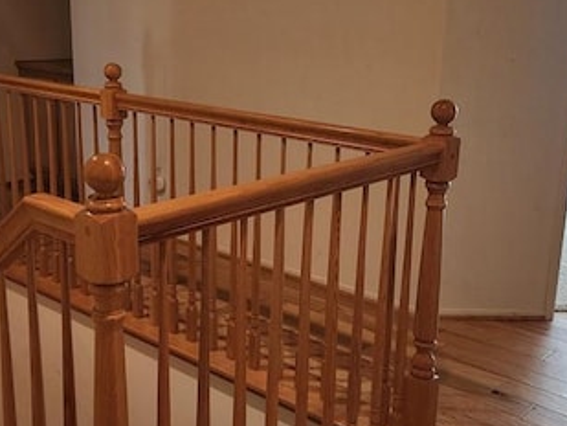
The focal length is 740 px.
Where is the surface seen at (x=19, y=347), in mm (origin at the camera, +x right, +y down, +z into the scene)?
(-1283, 654, 3566)

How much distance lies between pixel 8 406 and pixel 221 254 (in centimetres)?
224

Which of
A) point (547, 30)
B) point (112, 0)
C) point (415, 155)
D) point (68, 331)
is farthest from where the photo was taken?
point (112, 0)

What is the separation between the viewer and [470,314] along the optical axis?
131 inches

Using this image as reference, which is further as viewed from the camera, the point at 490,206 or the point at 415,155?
the point at 490,206

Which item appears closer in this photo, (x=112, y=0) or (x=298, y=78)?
(x=298, y=78)

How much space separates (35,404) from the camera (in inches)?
58.5

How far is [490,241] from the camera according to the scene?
3241mm

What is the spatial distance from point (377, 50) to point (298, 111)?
47 cm

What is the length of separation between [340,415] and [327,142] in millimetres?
887

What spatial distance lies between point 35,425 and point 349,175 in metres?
0.85

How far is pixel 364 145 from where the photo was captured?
6.93 feet

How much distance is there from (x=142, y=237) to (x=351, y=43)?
2224mm

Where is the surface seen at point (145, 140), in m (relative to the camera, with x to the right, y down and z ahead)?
(-0.75, -0.40, 4.03)

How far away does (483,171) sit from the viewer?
3.17 meters

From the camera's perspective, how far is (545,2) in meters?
3.00

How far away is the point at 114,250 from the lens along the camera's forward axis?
1153mm

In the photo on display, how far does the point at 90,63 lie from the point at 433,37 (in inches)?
84.9

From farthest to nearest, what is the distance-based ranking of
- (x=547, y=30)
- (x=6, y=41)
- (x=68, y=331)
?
(x=6, y=41) → (x=547, y=30) → (x=68, y=331)

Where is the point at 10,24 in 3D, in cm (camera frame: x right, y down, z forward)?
(-196, -135, 526)

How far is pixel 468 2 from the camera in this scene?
3001mm

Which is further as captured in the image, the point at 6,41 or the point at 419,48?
the point at 6,41

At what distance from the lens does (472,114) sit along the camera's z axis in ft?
10.2
